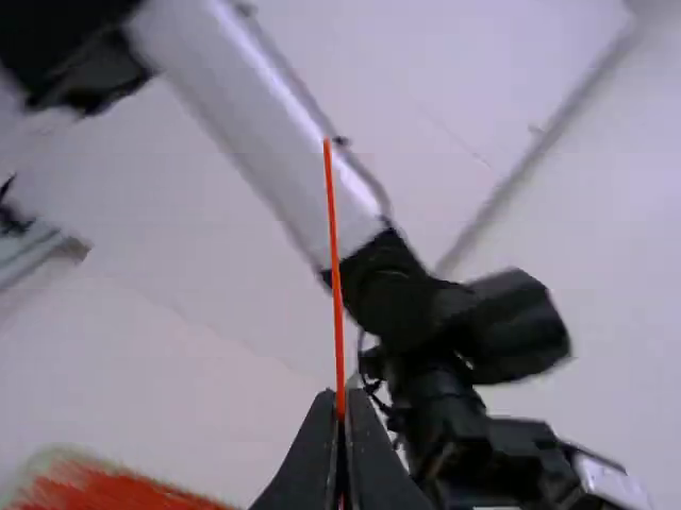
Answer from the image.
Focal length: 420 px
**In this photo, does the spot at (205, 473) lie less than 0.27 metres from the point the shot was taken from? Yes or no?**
No

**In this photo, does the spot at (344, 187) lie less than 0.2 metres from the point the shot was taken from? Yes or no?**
No

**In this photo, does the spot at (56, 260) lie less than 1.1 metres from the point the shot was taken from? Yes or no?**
Yes

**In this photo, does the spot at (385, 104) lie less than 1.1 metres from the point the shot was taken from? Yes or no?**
Yes

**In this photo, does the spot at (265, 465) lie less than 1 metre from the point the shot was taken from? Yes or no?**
Yes

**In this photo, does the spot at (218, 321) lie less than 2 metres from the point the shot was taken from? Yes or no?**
Yes

